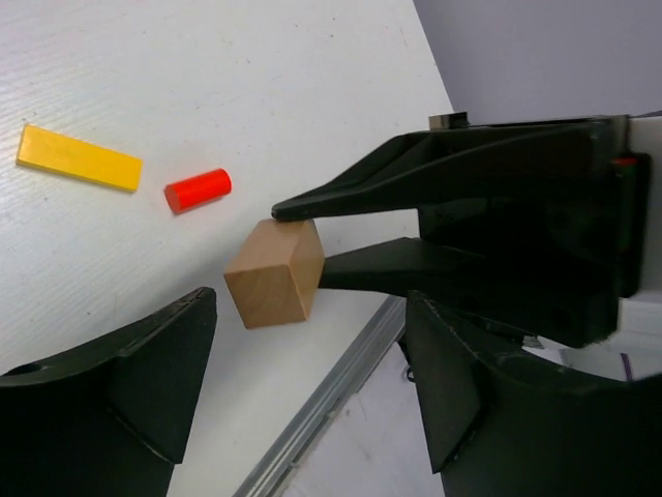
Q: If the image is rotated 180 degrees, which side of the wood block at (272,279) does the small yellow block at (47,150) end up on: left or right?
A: Right
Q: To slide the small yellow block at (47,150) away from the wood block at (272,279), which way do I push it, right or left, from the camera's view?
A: Left
